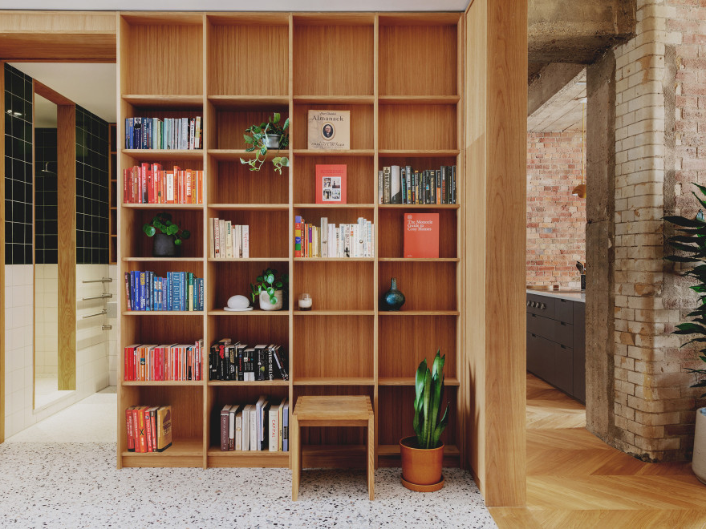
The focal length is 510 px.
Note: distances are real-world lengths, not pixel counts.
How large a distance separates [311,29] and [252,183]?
1.10 metres

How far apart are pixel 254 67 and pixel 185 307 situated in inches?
64.9

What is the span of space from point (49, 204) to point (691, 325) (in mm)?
5260

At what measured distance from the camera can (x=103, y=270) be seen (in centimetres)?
522

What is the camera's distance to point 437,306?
11.4 ft

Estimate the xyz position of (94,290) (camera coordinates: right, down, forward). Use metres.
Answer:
(-2.57, 0.26, 5.03)

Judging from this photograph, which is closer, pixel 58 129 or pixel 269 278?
pixel 269 278

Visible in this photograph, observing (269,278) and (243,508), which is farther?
(269,278)

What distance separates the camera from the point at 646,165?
3.27 metres

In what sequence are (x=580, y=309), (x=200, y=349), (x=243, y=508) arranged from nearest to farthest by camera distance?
(x=243, y=508)
(x=200, y=349)
(x=580, y=309)

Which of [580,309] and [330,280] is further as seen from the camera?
[580,309]

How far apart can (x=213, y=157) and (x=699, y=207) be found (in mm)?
3156

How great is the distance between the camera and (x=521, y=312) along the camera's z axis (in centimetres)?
273

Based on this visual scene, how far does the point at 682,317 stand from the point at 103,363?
16.8ft

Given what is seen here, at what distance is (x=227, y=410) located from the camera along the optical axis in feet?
10.6

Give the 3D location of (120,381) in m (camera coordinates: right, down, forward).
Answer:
(-1.45, 0.73, 3.17)

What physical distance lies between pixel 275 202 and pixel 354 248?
2.15ft

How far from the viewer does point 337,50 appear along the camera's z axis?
3401mm

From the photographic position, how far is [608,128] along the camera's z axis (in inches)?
141

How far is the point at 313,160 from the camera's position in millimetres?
3455

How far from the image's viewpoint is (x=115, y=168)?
5483 millimetres

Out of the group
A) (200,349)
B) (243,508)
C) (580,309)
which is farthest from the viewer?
(580,309)

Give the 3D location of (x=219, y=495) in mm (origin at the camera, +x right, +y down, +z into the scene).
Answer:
(-743, 1286, 2823)
